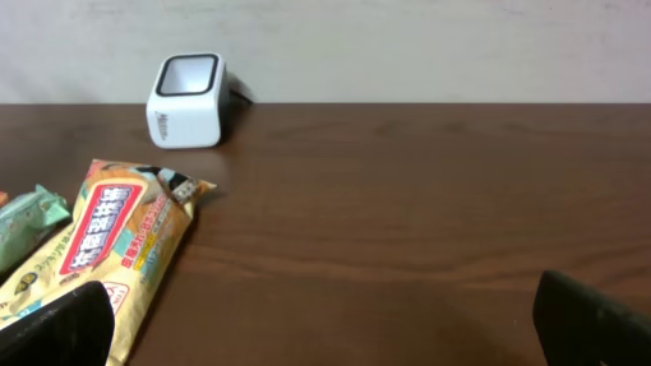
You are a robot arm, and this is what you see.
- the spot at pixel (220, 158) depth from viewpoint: 491 millimeters
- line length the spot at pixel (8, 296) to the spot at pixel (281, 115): 382 millimeters
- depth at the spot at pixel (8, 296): 286 millimeters
